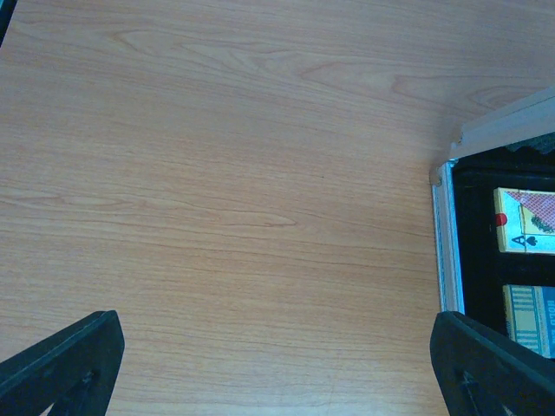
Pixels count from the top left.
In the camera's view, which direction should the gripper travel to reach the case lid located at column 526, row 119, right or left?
right
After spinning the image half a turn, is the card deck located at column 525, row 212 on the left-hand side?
yes
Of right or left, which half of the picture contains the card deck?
right
